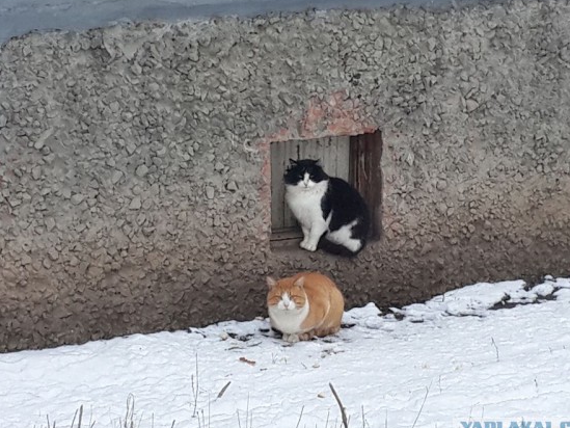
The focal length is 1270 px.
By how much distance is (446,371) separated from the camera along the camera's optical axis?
6558 mm

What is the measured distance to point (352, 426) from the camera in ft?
19.0

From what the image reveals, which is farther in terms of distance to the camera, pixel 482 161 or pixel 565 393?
pixel 482 161

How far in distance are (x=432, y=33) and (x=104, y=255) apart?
230 cm

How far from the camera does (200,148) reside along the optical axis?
6.99 meters

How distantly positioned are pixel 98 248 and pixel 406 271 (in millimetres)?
1932

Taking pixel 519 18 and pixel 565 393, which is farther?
pixel 519 18

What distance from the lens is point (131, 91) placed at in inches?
267

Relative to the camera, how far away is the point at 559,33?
25.3ft

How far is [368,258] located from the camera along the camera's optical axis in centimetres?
757

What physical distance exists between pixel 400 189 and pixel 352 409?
189 cm

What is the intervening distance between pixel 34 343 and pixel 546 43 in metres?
3.53

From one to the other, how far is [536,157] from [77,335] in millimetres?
3014

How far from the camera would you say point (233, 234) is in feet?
23.5

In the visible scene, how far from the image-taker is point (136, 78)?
6.77 m

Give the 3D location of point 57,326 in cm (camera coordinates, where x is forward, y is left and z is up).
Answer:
(686, 123, -61)

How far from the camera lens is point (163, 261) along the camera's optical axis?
7020 millimetres

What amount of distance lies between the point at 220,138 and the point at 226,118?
4.5 inches

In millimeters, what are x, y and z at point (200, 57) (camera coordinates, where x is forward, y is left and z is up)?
(6876, 457, 849)

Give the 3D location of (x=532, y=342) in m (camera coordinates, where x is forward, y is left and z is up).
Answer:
(6.97, -1.36, -0.71)
